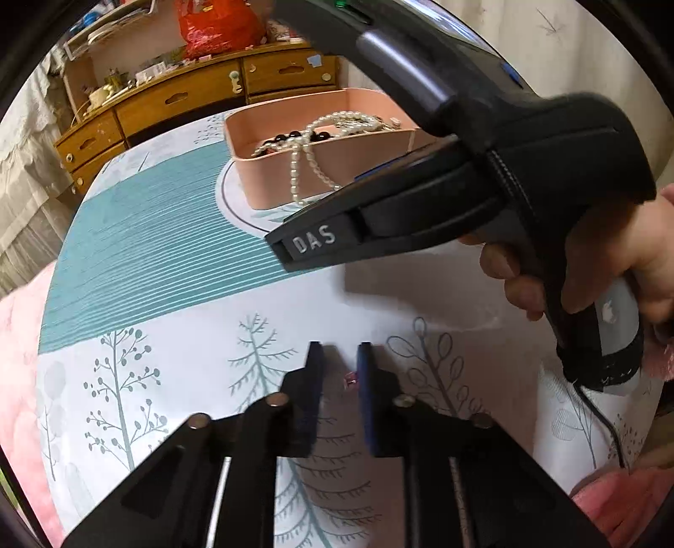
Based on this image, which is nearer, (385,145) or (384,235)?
(384,235)

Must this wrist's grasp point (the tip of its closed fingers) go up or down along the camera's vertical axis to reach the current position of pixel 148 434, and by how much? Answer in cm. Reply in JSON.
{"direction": "down", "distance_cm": 4.8}

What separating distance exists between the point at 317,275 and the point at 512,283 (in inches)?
4.22

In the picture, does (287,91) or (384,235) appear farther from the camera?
(287,91)

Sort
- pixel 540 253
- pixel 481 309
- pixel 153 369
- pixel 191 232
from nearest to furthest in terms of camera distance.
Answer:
pixel 540 253, pixel 153 369, pixel 481 309, pixel 191 232

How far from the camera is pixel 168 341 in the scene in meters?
0.130

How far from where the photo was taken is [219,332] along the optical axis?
13.5cm

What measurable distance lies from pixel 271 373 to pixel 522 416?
0.144 metres

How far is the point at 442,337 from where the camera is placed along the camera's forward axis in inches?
5.29

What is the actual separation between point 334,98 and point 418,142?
5.04 inches

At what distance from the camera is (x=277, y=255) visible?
0.101 meters

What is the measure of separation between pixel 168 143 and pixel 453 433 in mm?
428

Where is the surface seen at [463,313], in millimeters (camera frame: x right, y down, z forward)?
(77, 16, 142)

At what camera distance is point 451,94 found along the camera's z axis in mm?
39

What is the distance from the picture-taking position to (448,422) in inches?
2.67

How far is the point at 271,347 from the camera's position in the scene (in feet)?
0.430

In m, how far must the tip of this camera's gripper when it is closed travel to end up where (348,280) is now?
0.045

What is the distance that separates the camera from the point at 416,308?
0.144 meters

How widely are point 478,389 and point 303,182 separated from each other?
0.179 meters

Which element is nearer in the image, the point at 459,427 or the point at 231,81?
the point at 459,427

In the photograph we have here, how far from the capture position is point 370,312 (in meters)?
0.142

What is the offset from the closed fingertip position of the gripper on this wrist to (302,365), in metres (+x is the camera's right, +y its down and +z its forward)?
(-0.016, 0.005, -0.004)

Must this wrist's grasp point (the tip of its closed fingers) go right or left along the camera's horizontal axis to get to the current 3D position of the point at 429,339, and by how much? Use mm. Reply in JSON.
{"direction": "right", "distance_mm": 52}

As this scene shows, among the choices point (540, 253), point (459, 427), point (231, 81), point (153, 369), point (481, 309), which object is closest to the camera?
point (540, 253)

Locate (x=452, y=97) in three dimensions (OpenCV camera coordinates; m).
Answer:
(0.024, -0.039, 0.039)

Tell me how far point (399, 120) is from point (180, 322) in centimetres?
26.9

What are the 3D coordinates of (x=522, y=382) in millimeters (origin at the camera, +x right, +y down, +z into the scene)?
(111, 57, 117)
